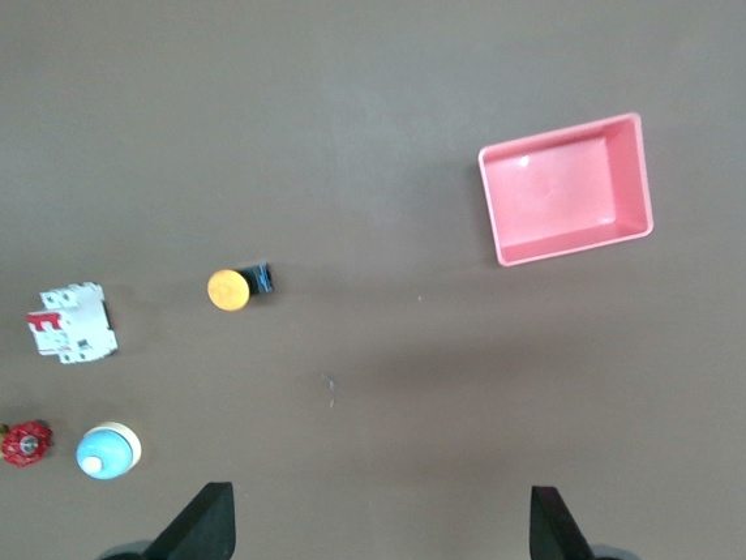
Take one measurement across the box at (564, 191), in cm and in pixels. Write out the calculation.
Real span ≈ 15.2 cm
Opposite edges: (488, 209), (646, 173)
Span in the image = sqrt((646 - 488)^2 + (209 - 173)^2) = 162 px
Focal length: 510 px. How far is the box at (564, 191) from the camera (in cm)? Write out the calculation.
Distance = focal length * real span / span in the image = 510 * 15.2 / 162 = 47.9 cm
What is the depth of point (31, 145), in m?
0.522
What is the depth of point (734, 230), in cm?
52.4
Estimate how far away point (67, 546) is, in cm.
63.3
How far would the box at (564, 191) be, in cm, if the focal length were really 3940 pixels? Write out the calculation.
Distance = focal length * real span / span in the image = 3940 * 15.2 / 162 = 369.7 cm
